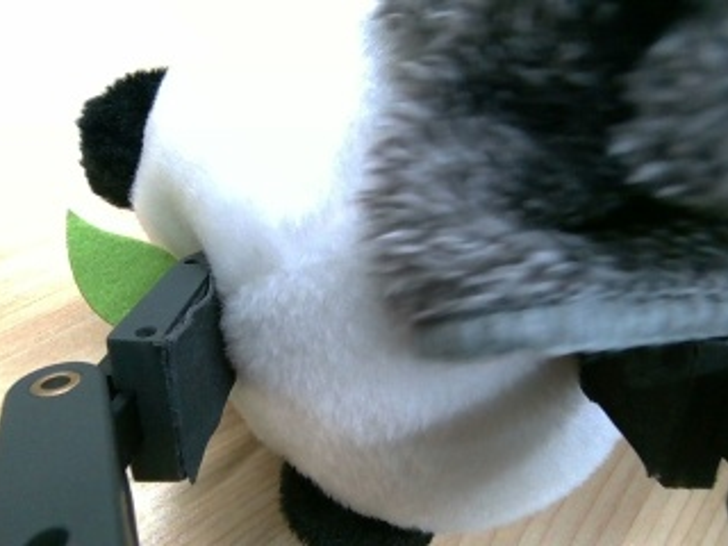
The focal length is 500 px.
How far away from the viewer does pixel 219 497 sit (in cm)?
13.1

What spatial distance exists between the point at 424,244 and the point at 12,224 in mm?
151

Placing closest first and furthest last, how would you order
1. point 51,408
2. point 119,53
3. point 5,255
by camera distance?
point 51,408 < point 5,255 < point 119,53

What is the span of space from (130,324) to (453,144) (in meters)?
0.057

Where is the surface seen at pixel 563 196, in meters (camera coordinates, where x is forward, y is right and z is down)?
(0.079, 0.031, -0.012)

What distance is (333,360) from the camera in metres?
0.092

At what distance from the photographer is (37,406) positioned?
62 mm

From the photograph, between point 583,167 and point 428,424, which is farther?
point 428,424

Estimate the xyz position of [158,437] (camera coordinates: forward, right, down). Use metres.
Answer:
(0.072, -0.031, 0.025)

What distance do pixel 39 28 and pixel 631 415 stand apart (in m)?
0.282

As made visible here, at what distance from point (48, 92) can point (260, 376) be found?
191 millimetres

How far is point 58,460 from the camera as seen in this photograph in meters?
0.053

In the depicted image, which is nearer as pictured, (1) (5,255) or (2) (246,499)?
(2) (246,499)

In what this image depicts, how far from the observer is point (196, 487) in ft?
0.427

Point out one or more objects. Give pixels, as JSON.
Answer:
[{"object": "panda toy", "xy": [346, 342]}]

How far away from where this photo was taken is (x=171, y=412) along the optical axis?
71 millimetres

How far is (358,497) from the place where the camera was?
10.6cm

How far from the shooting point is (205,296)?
0.083 meters
